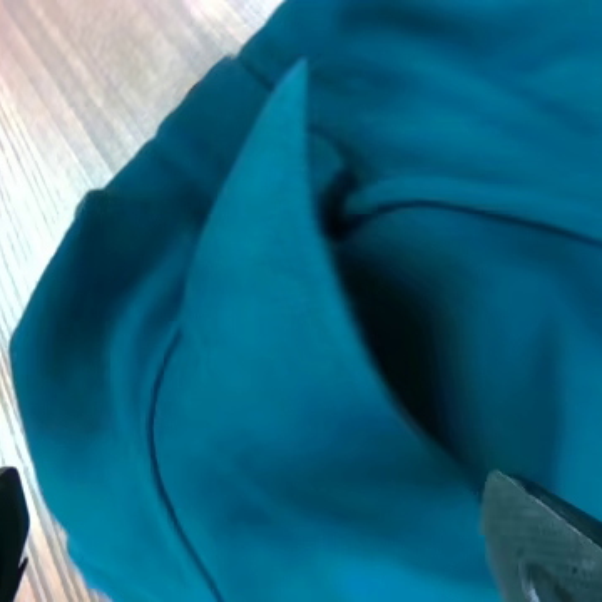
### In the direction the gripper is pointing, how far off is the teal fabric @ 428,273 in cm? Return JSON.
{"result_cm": 8.9}

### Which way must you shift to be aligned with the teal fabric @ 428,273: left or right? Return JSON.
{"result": "right"}

